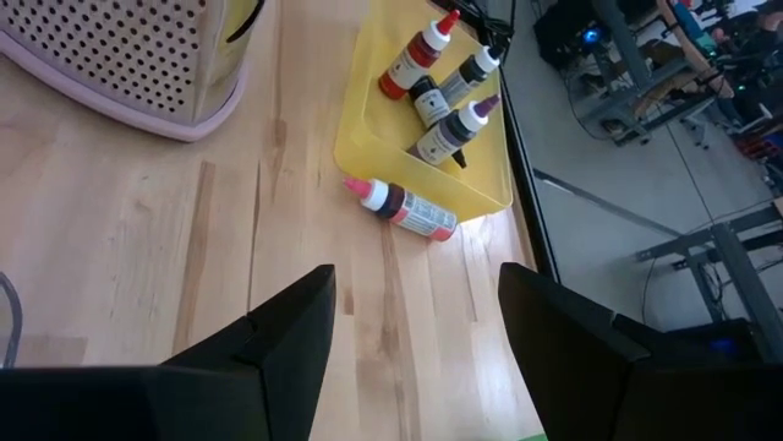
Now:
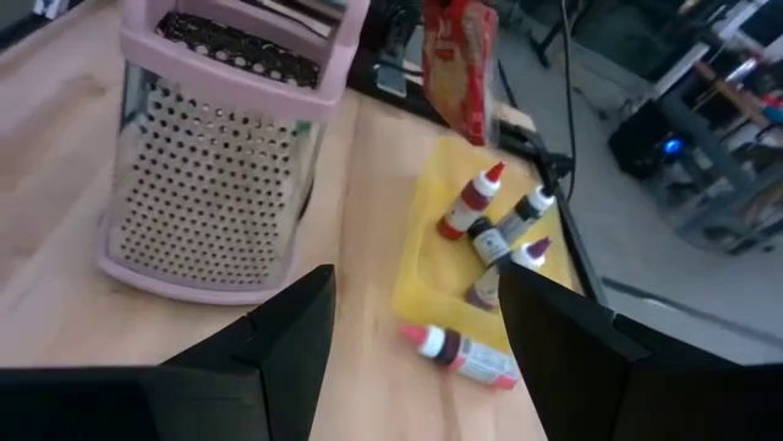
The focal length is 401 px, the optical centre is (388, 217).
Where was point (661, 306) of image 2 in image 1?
[554, 186]
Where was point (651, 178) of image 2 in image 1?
[567, 67]
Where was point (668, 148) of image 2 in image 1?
[587, 38]
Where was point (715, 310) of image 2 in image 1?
[596, 192]
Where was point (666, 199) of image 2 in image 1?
[576, 89]
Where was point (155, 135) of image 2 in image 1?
out of view
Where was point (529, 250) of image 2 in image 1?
[475, 108]
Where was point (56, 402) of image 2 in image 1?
on the gripper
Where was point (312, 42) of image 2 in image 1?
out of view
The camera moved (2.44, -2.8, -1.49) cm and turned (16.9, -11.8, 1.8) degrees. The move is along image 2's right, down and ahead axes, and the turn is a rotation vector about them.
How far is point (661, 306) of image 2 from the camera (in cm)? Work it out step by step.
In image 1: (554, 186)
Lens distortion: small
Corrected for the turn = (554, 186) rotated by (-16.9, 11.8, -1.8) degrees = (667, 302)
Disparity in x = 667 - 661 = 6 px, too small to triangulate
Depth by eye ≈ 219.7 cm
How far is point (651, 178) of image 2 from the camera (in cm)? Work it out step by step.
In image 1: (567, 67)
Lens distortion: small
Corrected for the turn = (567, 67) rotated by (-16.9, 11.8, -1.8) degrees = (657, 175)
Disparity in x = 657 - 651 = 6 px, too small to triangulate
Depth by eye ≈ 330.1 cm
